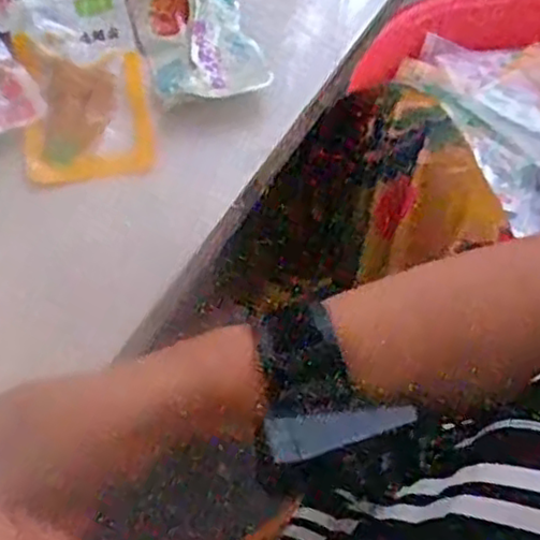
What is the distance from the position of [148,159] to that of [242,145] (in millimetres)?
62

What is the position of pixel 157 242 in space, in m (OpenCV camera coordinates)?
(-0.071, -0.018, 0.446)

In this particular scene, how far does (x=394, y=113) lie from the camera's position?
1.812 ft

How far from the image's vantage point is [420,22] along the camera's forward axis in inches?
36.33

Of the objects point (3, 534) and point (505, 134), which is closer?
point (3, 534)

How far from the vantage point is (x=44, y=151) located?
0.454m

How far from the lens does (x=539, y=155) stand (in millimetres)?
850

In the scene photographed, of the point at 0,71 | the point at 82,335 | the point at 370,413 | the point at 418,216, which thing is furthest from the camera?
the point at 418,216

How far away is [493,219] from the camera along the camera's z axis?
52.6 cm

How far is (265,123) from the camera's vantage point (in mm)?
473

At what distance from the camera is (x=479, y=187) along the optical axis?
537 mm

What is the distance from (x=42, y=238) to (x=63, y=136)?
74mm

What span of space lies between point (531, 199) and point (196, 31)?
49.1cm

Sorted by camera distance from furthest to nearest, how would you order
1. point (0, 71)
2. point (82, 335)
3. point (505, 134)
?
point (505, 134) > point (0, 71) > point (82, 335)

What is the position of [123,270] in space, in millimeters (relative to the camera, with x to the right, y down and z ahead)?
(-90, 0, 434)

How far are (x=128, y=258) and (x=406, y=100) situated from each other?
0.261 meters

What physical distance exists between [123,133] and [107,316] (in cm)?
12.6

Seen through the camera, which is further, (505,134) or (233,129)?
(505,134)

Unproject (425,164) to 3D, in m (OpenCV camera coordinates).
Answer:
(0.114, -0.078, 0.537)

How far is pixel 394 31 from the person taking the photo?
0.923 m

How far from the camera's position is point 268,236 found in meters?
0.461

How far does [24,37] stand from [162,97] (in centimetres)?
10.7

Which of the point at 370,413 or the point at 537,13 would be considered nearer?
the point at 370,413
